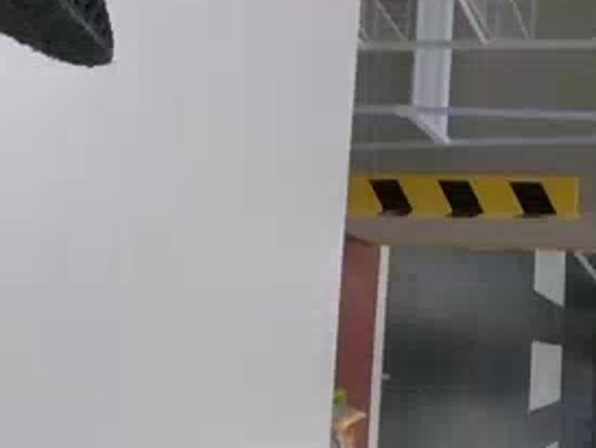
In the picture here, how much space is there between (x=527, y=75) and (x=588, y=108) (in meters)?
0.18

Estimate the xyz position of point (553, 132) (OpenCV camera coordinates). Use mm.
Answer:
(634, -230, 2077)

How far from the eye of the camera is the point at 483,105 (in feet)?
7.22

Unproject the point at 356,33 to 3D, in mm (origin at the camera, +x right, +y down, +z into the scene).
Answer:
(44, -137, 629)

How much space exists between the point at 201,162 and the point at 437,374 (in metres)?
3.61

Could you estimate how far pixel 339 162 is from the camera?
1.992ft

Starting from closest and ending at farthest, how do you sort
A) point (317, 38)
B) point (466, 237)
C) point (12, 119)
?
point (12, 119) < point (317, 38) < point (466, 237)

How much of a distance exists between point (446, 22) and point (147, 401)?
1.82 meters

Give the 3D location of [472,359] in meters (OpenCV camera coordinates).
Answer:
(0.956, 0.740, 4.586)

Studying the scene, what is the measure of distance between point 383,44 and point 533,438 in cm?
542.4

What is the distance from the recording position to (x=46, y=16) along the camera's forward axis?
17.8cm

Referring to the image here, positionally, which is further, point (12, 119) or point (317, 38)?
point (317, 38)

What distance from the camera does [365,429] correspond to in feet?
9.91

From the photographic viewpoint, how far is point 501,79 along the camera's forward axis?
86.31 inches

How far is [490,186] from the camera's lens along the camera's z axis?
214.8cm

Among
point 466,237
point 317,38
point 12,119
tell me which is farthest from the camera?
point 466,237

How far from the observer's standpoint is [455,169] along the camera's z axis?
219.7 cm

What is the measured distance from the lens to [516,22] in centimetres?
220.2

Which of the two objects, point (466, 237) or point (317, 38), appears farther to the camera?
point (466, 237)

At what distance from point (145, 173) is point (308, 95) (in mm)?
182

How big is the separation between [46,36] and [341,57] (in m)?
0.43

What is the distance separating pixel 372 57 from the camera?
90.85 inches
